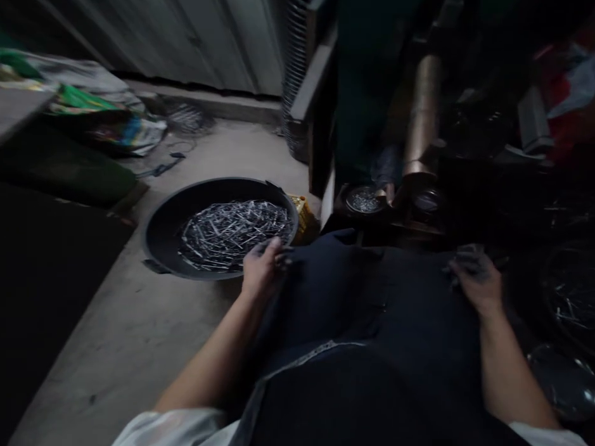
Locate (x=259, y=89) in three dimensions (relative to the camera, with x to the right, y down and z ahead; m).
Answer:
(-0.187, -0.936, 1.139)

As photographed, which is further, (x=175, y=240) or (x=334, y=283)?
(x=175, y=240)

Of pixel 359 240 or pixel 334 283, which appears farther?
pixel 359 240

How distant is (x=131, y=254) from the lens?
1177 millimetres

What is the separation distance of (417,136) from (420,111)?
0.198ft

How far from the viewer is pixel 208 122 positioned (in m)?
1.36

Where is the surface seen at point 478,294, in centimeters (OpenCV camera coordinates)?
(30.0, 16.1, 26.7)

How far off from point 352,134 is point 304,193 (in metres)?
0.63

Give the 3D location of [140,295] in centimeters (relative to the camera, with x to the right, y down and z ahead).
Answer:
(-66.8, 42.7, 113.5)

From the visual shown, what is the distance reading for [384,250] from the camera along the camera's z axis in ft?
1.48

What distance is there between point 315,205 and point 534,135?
0.92 m

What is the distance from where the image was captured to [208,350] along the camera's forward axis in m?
0.33

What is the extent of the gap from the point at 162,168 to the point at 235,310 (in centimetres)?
124.8

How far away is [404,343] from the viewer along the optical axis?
1.195 feet

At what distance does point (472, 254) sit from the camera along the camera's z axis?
30.9 centimetres

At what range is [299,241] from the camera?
1.02 metres

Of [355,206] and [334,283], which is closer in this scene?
[334,283]

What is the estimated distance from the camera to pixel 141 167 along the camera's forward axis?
1391 millimetres

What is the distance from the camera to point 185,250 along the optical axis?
0.84 m

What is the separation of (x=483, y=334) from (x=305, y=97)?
0.59 metres

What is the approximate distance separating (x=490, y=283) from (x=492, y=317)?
0.231 feet
